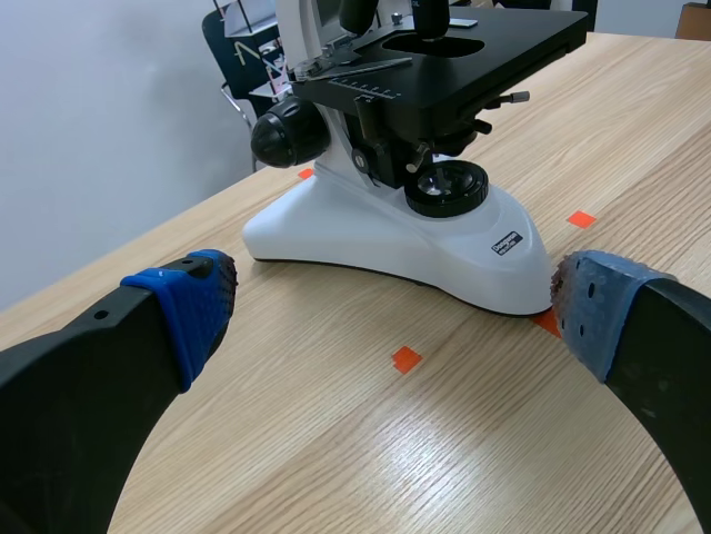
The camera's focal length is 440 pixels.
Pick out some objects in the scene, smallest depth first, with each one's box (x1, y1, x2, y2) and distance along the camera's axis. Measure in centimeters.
white and black microscope: [243, 0, 587, 316]; 23.6 cm
orange tape square: [532, 309, 562, 338]; 33.1 cm
orange tape square: [392, 346, 422, 374]; 33.4 cm
orange tape square: [568, 211, 597, 229]; 40.2 cm
black chair: [202, 10, 282, 132]; 117.6 cm

